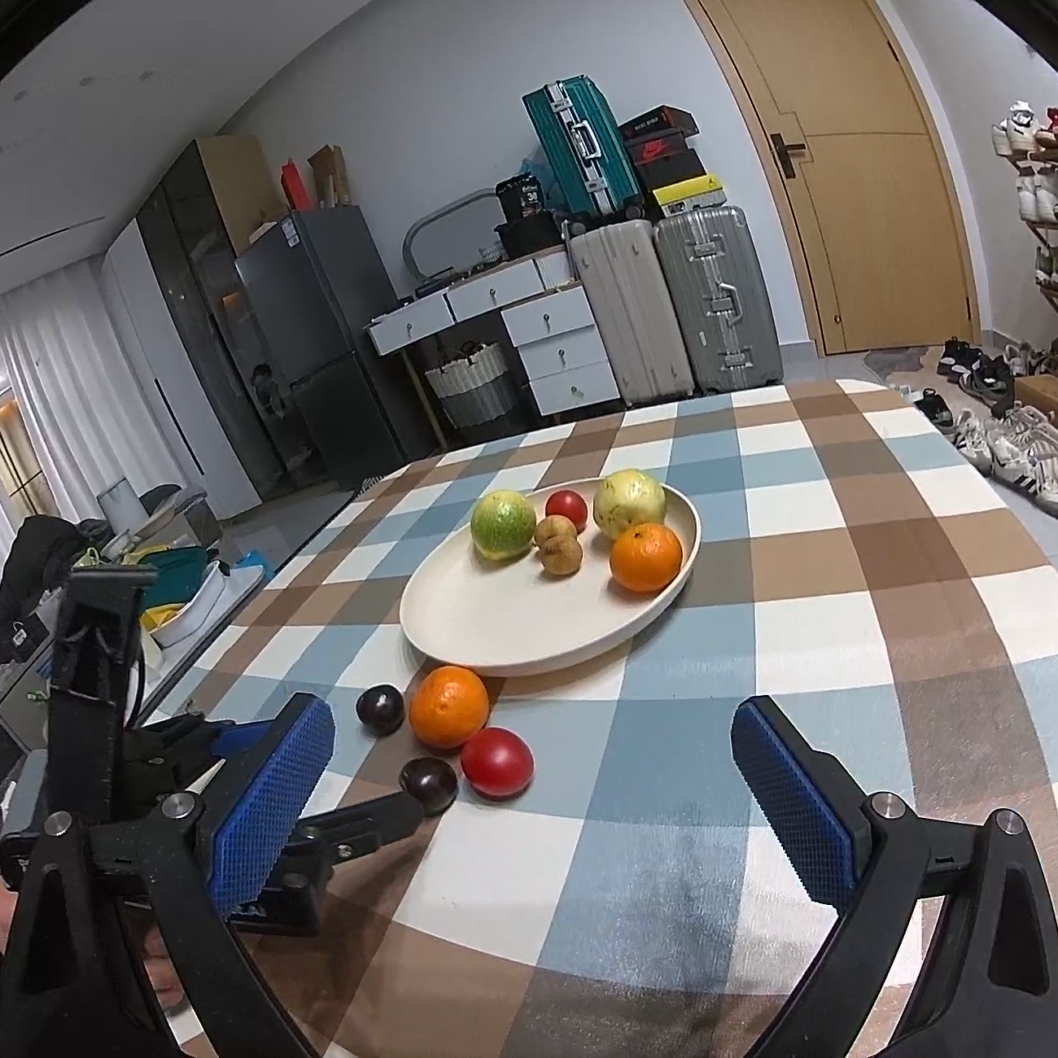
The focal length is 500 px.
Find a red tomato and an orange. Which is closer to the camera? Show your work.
Red tomato: at (498, 766), depth ≈ 19.1 cm
Orange: at (642, 560), depth ≈ 26.4 cm
Comparison: 19.1 < 26.4
Answer: red tomato
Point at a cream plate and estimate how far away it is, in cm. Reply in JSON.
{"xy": [493, 618], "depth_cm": 31.5}
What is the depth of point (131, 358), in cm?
249.5
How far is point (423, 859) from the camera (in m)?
0.18
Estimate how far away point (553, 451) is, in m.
0.55
